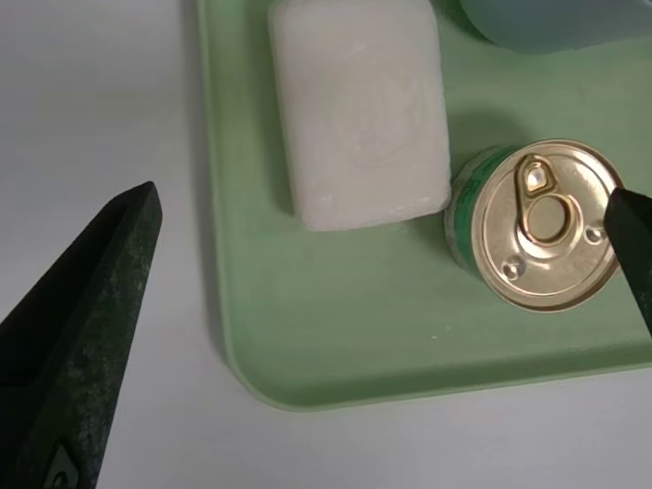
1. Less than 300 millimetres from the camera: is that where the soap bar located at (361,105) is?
Yep
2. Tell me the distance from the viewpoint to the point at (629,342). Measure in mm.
279 millimetres
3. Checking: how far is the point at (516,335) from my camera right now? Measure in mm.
268 millimetres
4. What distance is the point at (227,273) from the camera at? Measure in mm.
241 millimetres
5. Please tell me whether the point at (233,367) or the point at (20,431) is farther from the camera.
The point at (233,367)
